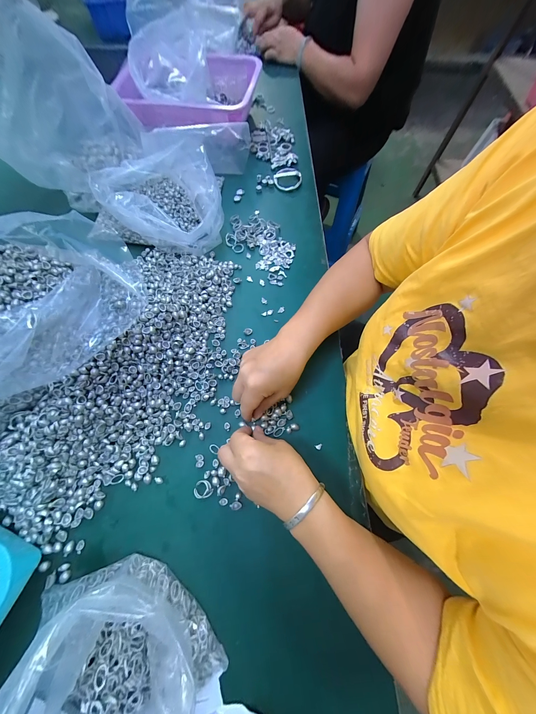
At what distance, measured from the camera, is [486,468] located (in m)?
0.140

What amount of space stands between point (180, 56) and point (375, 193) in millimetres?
1235

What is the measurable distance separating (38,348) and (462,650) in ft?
1.677

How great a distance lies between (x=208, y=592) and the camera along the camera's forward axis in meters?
0.264

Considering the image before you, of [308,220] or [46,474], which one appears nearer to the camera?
[46,474]

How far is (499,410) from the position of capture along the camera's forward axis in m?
0.142

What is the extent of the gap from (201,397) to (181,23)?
2.022ft

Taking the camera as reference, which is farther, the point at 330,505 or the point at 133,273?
the point at 133,273

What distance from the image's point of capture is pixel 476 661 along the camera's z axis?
14.3cm

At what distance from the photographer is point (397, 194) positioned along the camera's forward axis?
1346 millimetres

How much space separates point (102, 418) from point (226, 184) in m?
0.496

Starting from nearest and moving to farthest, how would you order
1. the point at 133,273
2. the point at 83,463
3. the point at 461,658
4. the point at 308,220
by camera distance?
the point at 461,658
the point at 83,463
the point at 133,273
the point at 308,220

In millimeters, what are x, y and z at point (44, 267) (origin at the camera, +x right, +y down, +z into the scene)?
(-323, -130, 339)

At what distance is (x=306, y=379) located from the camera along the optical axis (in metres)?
0.348

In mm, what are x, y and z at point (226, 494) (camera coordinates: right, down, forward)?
(-52, 174, 296)

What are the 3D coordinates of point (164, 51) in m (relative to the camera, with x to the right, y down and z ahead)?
(-0.200, -0.587, 0.449)

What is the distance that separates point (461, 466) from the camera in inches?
5.88

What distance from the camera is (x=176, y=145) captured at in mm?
399

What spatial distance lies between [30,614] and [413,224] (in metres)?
0.593

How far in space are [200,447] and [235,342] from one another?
161 millimetres

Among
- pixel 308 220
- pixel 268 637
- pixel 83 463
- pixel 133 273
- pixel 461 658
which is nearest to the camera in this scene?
pixel 461 658

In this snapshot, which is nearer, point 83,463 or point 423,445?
point 423,445

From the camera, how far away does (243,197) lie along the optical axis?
18.83 inches
